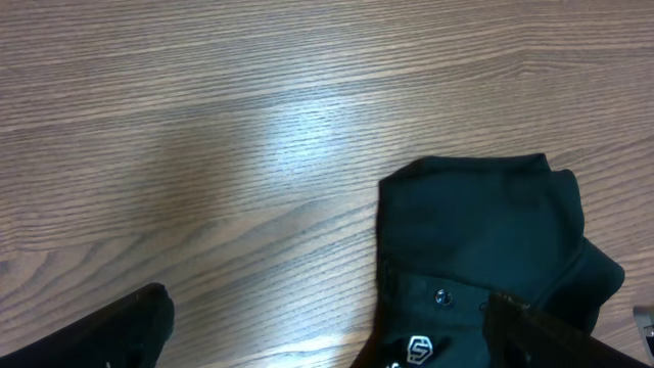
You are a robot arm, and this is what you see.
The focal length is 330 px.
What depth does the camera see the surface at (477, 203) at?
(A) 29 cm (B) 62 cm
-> (A)
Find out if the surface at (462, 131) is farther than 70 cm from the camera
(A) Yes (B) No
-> (B)
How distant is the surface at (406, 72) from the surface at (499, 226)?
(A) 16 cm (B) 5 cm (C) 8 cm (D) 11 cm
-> (A)
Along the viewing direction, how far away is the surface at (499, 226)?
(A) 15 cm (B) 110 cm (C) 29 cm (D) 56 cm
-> (C)
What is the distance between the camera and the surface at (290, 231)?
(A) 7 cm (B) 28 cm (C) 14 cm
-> (B)
